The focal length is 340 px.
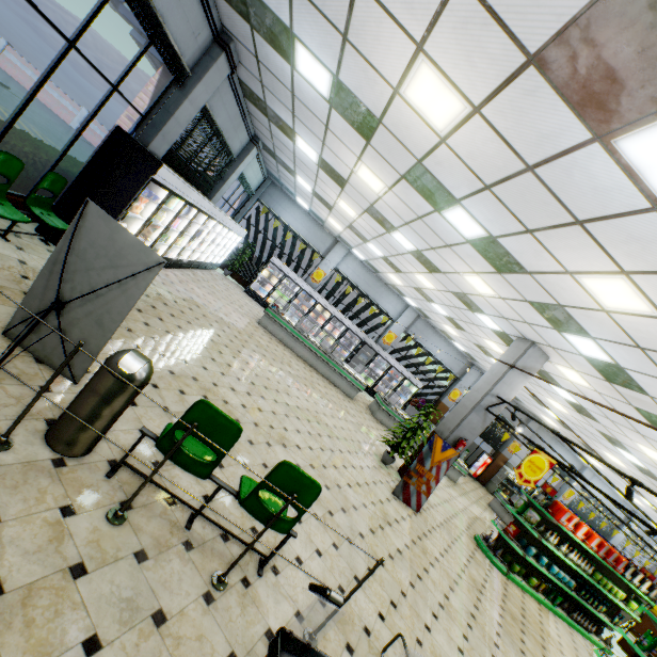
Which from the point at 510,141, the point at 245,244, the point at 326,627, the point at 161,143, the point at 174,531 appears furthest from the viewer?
the point at 245,244

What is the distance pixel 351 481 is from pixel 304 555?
2.88 m

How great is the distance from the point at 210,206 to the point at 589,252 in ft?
27.9

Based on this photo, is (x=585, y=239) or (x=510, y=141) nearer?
(x=510, y=141)

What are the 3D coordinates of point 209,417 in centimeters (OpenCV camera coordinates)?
(-96, 72, 277)

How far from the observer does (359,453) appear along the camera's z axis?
28.0ft

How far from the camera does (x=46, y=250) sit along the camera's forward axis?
18.3 feet

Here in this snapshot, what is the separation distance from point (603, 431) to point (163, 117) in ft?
49.4

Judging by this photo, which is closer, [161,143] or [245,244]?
[161,143]

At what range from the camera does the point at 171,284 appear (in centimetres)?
897

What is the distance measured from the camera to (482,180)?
4660mm

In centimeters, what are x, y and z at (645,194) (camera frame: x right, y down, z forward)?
(290, -122, 309)

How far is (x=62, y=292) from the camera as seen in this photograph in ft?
10.8

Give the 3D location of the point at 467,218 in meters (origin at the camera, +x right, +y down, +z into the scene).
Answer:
(2.39, -1.89, 5.82)

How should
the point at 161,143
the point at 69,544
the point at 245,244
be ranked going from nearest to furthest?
the point at 69,544 < the point at 161,143 < the point at 245,244

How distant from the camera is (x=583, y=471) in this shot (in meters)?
21.0

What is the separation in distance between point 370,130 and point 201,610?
21.4 ft

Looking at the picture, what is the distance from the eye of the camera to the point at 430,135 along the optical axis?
467cm

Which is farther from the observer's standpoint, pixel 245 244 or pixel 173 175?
pixel 245 244

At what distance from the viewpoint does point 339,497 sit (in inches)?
227

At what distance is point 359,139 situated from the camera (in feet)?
20.6

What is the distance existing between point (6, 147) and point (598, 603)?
53.6ft

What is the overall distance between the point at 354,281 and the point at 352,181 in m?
9.67
